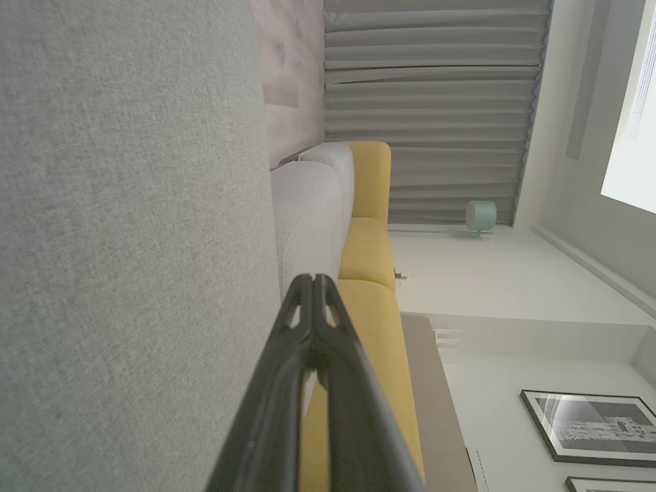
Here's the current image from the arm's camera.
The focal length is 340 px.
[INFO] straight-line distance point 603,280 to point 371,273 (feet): 6.2
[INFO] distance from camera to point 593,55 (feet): 9.6
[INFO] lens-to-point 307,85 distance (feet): 8.2
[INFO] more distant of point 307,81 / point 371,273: point 307,81
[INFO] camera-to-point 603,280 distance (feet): 8.1
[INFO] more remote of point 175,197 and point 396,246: point 396,246
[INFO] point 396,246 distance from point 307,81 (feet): 5.3
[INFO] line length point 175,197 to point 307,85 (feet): 8.5
